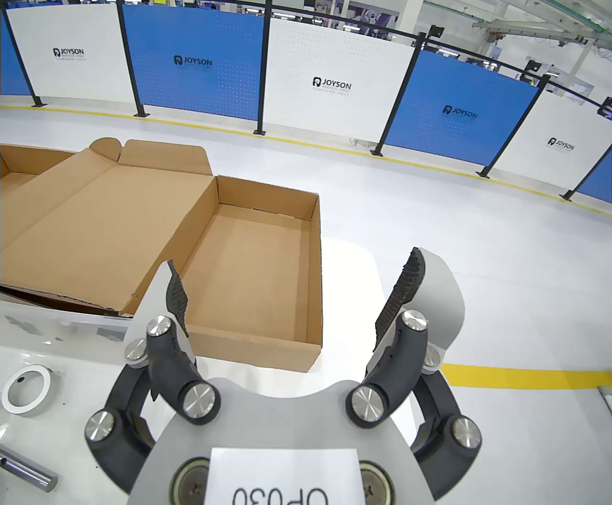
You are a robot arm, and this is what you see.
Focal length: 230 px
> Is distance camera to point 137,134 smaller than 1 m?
No.
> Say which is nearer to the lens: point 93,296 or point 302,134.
Point 93,296, I think.
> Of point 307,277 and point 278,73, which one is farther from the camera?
I'd go with point 278,73.
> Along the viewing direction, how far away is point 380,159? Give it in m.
Point 380,159 sits about 2.68 m away.
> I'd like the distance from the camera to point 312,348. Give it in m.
It's about 0.24 m away.
